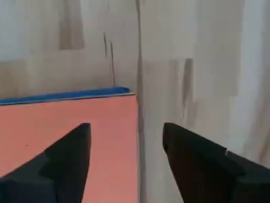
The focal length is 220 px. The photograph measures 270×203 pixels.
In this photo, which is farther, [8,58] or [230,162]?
[8,58]

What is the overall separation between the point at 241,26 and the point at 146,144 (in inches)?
4.95

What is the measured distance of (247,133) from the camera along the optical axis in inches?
8.64

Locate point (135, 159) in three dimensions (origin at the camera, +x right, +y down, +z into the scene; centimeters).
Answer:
(0.0, 4.9, 18.7)

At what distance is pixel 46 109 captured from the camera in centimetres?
15.4

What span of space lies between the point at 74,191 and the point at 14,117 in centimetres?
10.1

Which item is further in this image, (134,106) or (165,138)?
(134,106)

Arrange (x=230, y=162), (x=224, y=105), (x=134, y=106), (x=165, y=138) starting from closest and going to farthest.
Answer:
(x=230, y=162)
(x=165, y=138)
(x=134, y=106)
(x=224, y=105)

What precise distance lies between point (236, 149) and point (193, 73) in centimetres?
9.1

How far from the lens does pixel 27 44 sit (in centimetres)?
14.4

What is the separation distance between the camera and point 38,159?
64 mm

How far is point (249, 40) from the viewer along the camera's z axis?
7.64 inches

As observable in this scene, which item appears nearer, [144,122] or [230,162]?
[230,162]

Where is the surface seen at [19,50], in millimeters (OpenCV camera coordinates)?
(-81, -36, 144)

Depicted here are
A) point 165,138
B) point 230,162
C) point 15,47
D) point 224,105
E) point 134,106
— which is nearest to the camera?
point 230,162

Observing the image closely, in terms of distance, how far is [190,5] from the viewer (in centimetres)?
17.1

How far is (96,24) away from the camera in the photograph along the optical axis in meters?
0.155

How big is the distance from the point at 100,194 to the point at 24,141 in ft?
0.255

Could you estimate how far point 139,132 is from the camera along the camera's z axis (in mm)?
186

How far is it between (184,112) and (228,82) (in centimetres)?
4.6

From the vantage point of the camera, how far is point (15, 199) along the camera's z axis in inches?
1.33

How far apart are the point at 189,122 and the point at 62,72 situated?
0.383 ft

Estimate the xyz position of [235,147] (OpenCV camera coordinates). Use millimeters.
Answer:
(95, 44, 220)
